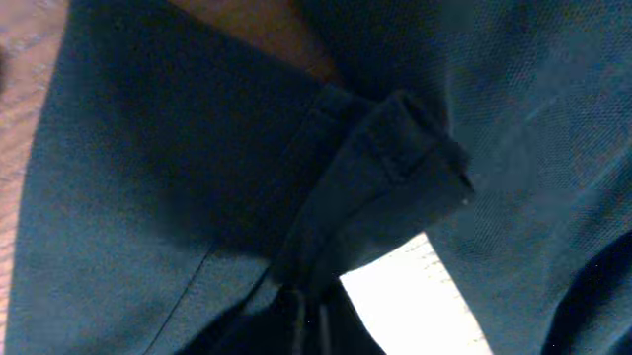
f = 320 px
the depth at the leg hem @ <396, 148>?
Roughly 3.3 in.
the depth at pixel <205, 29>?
Roughly 2.9 in.
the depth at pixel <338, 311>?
Roughly 2.7 in.
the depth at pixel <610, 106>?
Roughly 3.2 in.
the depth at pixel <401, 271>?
Roughly 4.2 in.
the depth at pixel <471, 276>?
Roughly 4.2 in.
